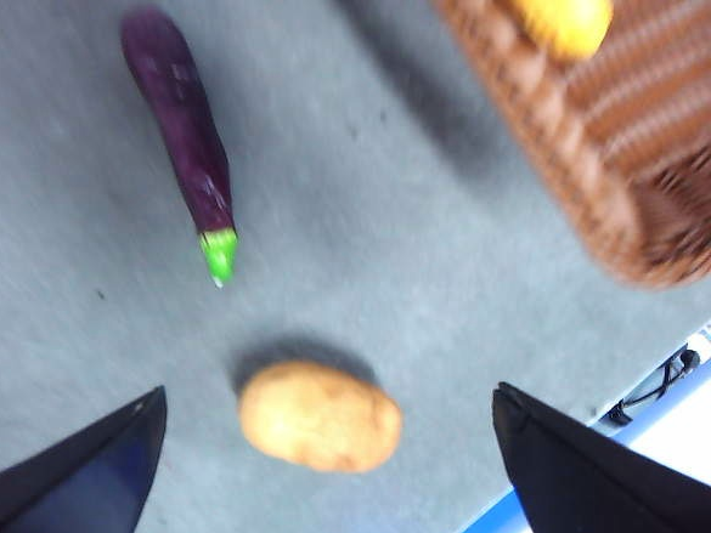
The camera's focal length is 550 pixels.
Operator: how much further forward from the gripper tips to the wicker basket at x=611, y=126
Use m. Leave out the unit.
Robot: 0.186
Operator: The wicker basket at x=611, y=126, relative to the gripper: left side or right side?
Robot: right
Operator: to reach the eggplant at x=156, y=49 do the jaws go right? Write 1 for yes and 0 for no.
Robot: 0
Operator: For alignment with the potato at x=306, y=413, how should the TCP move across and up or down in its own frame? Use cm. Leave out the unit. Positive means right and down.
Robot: [-1.3, 9.0]
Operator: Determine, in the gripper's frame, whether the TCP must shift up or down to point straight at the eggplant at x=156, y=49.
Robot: up
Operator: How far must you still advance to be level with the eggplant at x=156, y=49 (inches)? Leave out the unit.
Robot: 9.1
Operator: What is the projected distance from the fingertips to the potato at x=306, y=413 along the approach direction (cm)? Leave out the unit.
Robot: 13.4
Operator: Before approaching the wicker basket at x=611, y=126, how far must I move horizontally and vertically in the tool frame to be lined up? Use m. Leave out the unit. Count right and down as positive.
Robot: [0.146, -0.051]
